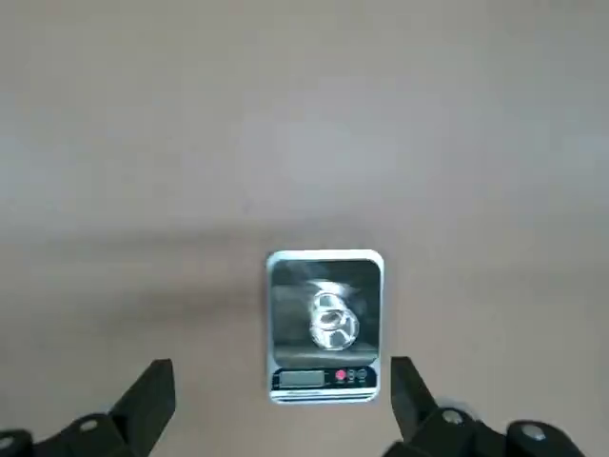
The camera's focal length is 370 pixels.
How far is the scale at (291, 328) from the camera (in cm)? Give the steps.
Physical span ≈ 14.4 cm
Opposite edges: (269, 326), (380, 326)
Span in the image = 380 - 269 = 111 px
Depth = focal length × physical span / span in the image = 370 × 14.4 / 111 = 48.0 cm
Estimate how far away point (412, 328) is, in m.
0.506
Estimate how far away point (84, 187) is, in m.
0.454
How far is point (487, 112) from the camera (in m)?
0.481
